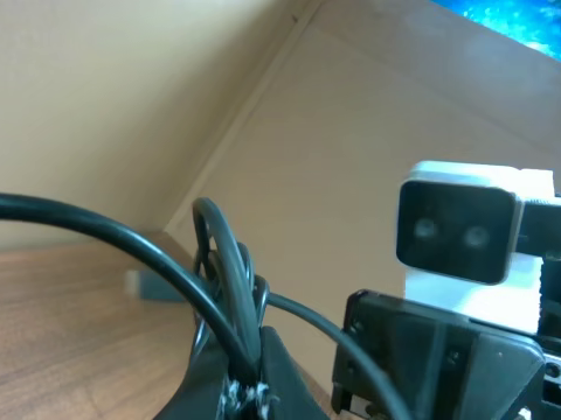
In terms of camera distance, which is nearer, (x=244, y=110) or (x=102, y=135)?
(x=102, y=135)

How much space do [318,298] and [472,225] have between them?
76.6cm

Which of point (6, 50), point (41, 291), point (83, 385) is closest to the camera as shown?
point (6, 50)

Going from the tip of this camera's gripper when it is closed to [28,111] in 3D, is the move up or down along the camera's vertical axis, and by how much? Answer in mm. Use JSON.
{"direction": "up", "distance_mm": 178}

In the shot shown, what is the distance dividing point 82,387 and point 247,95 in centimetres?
70.4

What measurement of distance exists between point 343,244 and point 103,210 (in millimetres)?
529

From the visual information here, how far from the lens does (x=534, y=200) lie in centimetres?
14.4

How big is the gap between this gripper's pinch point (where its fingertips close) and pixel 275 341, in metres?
0.01

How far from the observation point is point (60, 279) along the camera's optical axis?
0.65 meters

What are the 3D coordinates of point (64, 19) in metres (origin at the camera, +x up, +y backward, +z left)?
(0.255, -0.478, 0.288)

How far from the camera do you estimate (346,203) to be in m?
0.86

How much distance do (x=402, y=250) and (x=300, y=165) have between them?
74.8 centimetres

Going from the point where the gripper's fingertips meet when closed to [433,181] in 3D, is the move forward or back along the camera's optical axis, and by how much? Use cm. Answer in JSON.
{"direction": "forward", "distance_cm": 5.3}

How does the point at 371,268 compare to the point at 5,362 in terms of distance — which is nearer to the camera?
the point at 5,362

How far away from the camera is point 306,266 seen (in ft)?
2.94

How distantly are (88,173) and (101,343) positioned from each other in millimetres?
309

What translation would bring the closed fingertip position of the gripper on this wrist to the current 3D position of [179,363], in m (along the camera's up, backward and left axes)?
(-0.245, -0.576, 0.174)

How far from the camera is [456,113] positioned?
76.9 cm

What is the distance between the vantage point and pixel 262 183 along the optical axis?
36.62 inches

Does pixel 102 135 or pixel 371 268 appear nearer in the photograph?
pixel 102 135

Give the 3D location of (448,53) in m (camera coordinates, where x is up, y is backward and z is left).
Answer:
(0.309, -0.770, -0.327)

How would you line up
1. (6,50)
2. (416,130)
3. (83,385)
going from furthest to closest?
(416,130)
(83,385)
(6,50)

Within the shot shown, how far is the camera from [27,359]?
0.50 meters

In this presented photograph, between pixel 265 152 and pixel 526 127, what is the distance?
52.3 centimetres

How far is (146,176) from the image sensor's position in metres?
0.82

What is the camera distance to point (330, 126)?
2.828 feet

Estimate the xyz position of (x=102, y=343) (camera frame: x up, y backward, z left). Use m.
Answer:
(-0.222, -0.600, 0.295)
